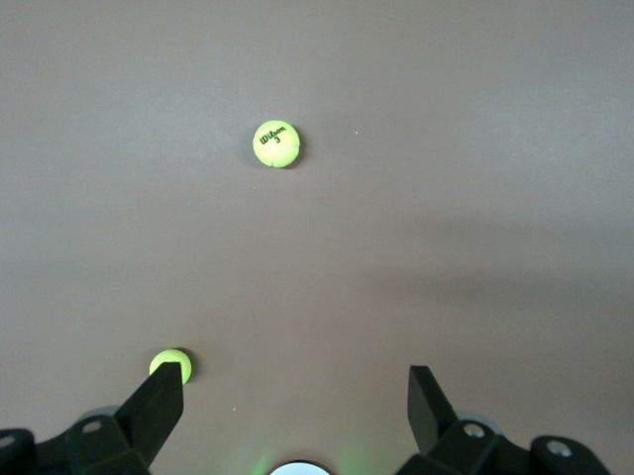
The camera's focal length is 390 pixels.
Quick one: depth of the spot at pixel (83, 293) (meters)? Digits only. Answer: 0.667
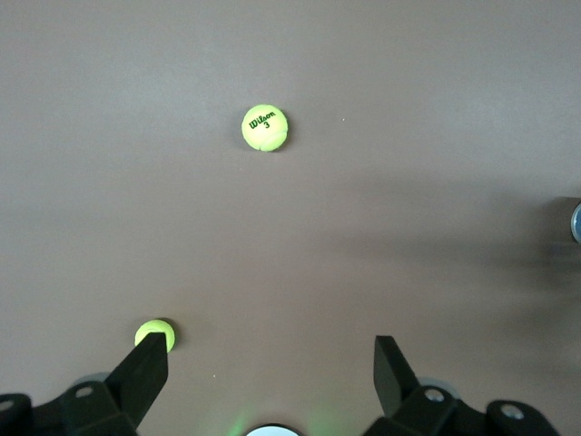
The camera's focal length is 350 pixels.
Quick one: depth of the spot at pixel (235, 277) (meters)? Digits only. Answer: 0.627
